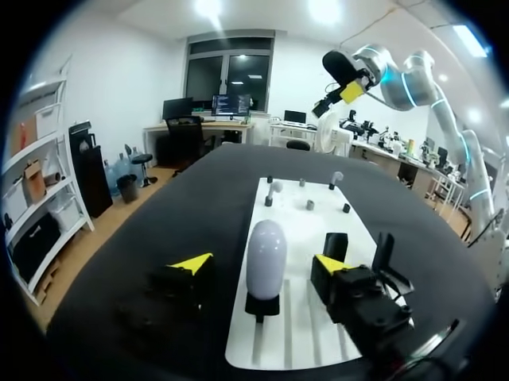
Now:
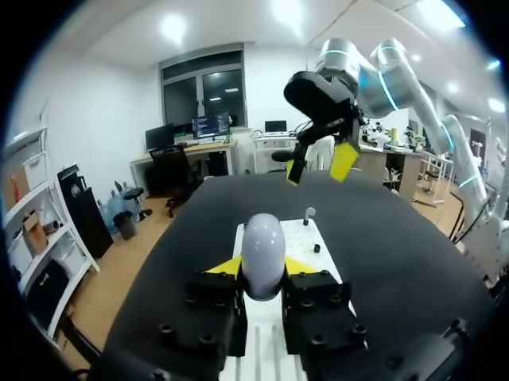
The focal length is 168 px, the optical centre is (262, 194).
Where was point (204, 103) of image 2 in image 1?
[227, 83]
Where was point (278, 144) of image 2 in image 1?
[295, 134]
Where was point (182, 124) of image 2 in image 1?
[202, 100]
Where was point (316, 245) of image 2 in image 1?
[346, 204]
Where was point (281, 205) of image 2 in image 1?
[301, 173]
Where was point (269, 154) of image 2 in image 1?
[284, 142]
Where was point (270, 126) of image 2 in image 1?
[289, 115]
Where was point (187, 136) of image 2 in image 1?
[205, 112]
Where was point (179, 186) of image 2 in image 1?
[189, 158]
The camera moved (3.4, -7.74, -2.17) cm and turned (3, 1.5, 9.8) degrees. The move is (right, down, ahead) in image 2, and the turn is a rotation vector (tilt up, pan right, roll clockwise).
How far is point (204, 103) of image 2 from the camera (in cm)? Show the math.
Same point in image 1: (227, 83)
Lens distortion: too large to triangulate
Depth by eye: about 255.9 cm
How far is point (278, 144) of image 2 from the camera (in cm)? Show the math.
Same point in image 1: (295, 134)
Lens distortion: small
Corrected for the turn = (295, 134) rotated by (-3, -1.5, -9.8) degrees = (280, 140)
Shift in y = 140 - 144 = -4 px, too small to triangulate
Depth by eye: about 229.3 cm
